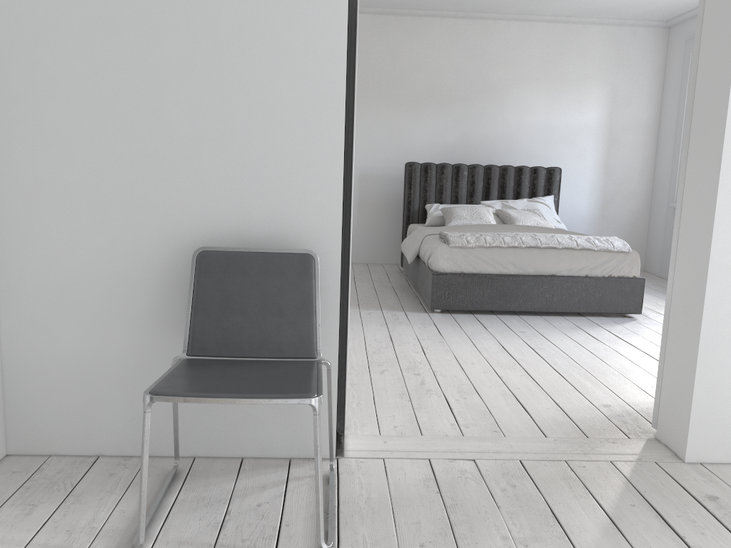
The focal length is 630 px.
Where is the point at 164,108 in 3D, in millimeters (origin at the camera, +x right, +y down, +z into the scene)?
(-678, -552, 2135)

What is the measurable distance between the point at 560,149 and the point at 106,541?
21.4 ft

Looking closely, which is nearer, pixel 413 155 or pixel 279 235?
pixel 279 235

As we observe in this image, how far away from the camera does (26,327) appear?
2232mm

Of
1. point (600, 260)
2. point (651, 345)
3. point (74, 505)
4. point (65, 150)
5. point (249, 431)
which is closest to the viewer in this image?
point (74, 505)

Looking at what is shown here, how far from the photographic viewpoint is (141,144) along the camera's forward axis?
2149 mm

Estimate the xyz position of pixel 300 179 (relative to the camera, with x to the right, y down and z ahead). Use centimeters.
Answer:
(-22, -32, 219)

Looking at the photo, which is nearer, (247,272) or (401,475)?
(247,272)

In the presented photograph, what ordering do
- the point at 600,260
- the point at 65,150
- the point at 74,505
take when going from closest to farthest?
1. the point at 74,505
2. the point at 65,150
3. the point at 600,260

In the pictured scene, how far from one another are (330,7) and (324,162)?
0.51 metres

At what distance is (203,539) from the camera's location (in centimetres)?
183

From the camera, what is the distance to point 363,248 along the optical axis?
7.27 meters

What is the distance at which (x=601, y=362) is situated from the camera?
12.1 ft

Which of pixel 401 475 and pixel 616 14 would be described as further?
pixel 616 14

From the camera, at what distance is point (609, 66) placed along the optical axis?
7.07m

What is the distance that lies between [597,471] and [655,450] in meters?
0.35

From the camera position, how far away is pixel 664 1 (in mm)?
6177

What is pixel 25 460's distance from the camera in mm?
2261

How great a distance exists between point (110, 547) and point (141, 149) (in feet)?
4.10

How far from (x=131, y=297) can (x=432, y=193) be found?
481cm

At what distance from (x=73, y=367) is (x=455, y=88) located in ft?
18.7

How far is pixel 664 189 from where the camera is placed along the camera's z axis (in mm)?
7052

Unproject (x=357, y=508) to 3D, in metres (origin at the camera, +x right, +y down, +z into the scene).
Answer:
(-0.03, 0.75, 2.02)
